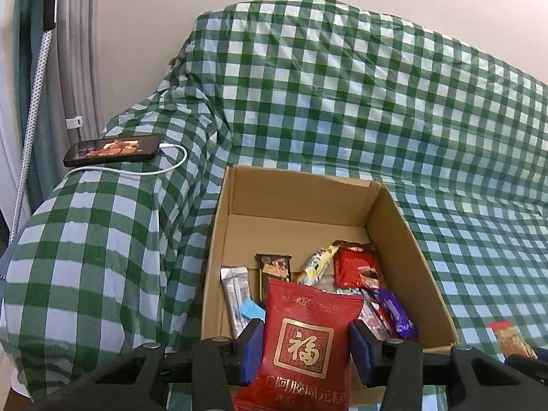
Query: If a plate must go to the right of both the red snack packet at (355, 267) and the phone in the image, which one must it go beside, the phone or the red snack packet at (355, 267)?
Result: the red snack packet
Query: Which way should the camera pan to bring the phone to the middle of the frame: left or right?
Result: left
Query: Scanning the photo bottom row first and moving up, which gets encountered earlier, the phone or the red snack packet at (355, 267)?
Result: the red snack packet
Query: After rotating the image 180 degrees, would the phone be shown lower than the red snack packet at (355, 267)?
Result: yes
